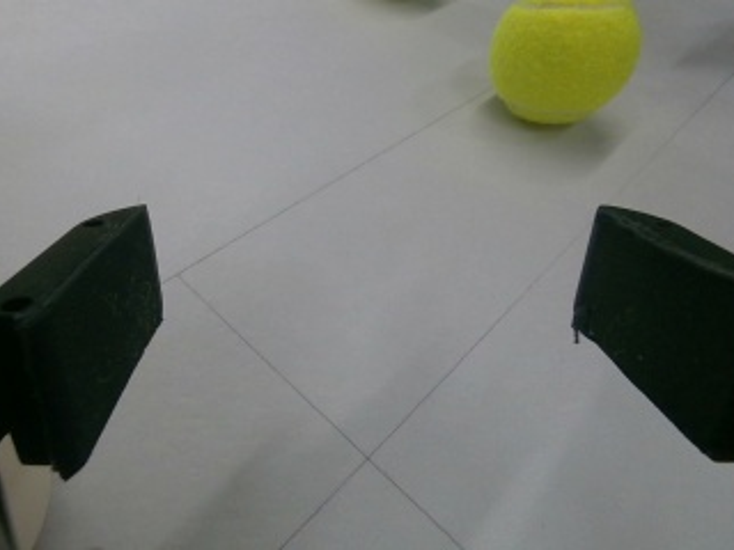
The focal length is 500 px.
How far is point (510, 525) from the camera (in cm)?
12.6
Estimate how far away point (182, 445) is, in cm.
13.5
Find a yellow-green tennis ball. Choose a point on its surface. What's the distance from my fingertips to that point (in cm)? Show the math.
Where the fingertips would meet: pixel (358, 253), depth ≈ 10.8 cm
Yellow-green tennis ball: pixel (565, 40), depth ≈ 21.4 cm
Forward = object depth - fingertip depth = 21.4 - 10.8 = 10.6 cm
Right of the fingertips ≈ 9.4 cm
Down from the fingertips ≈ -9.7 cm
Distance = sqrt(forward^2 + right^2 + down^2) = sqrt(10.6^2 + 9.4^2 + (-9.7)^2) = 17.2 cm
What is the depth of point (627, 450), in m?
0.141
